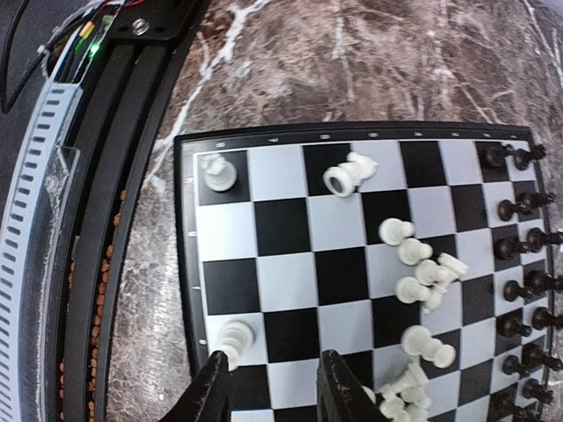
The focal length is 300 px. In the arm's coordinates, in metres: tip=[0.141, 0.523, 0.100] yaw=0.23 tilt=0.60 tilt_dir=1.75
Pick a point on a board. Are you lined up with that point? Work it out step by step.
Board: pixel (284, 257)
Going straight down, the gripper lands at: (270, 322)
Offset right in the picture ≈ 0.008 m
Offset up in the picture ≈ 0.037 m
Picture right, in the arm's axes = (cos(yaw), sin(yaw)) = (cos(0.23), sin(0.23)) = (0.974, 0.228)
Picture up, in the arm's axes = (-sin(yaw), cos(yaw)) = (-0.228, 0.974)
Move = offset right × picture right + offset up × picture up = 0.008 × (0.974, 0.228) + 0.037 × (-0.228, 0.974) = (-0.001, 0.038) m
New position = tip + move = (0.141, 0.523) + (-0.001, 0.038) = (0.140, 0.561) m
Length of the move = √((-0.001)² + 0.038²) = 0.038 m
Lined up (within 0.02 m)? 0.038 ≥ 0.02, so no
